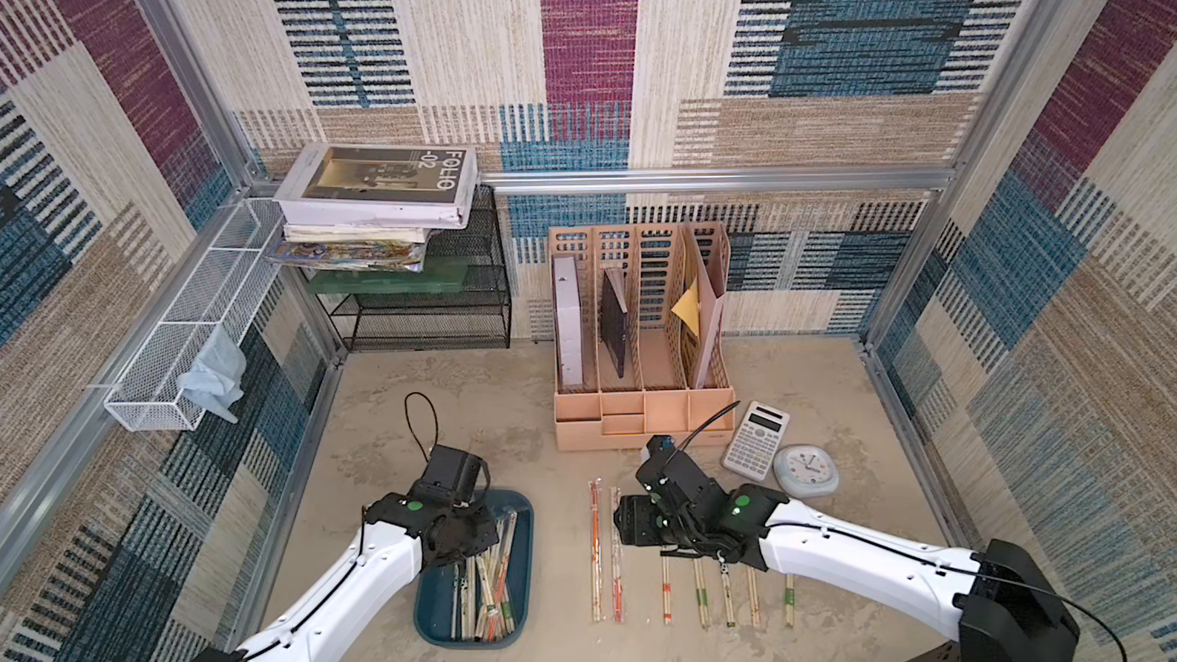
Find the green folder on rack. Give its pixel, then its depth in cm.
(431, 278), 97.0 cm
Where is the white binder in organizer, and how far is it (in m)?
(568, 302), 1.009 m
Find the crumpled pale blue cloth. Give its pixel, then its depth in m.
(220, 364), 0.713 m
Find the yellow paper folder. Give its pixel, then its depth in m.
(688, 309), 0.916 m
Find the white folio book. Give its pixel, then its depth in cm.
(323, 185), 84.2 cm
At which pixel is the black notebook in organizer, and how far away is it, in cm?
(613, 290), 107.3 cm
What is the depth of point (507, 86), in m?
0.85
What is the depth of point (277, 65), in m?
0.82
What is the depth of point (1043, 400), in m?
0.82
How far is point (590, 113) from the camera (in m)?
0.89
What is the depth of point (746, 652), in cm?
83.3
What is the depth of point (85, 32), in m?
0.66
